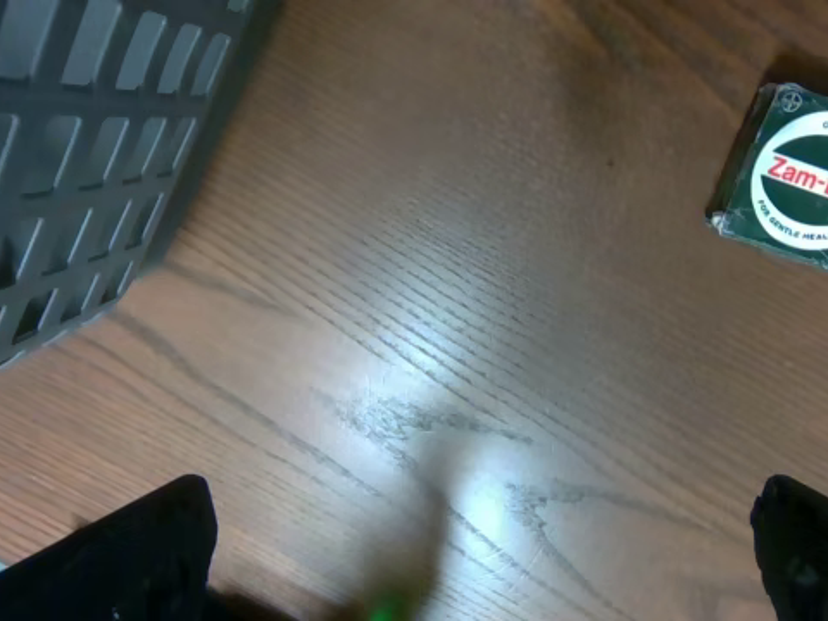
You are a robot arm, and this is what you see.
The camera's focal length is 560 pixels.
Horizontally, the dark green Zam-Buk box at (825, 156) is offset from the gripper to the right.
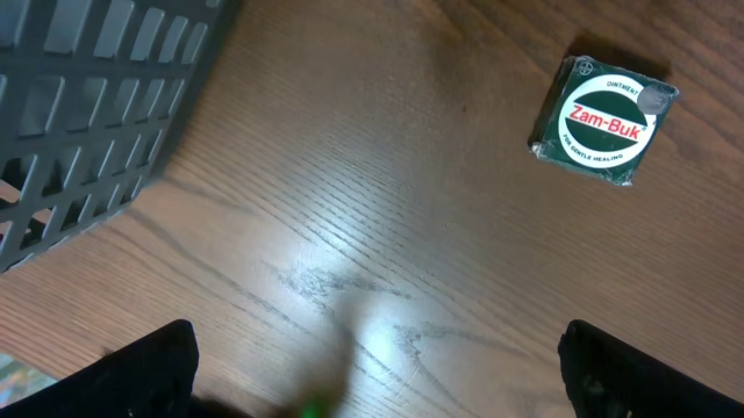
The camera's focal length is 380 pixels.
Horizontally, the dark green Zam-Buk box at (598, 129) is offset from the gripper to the right.
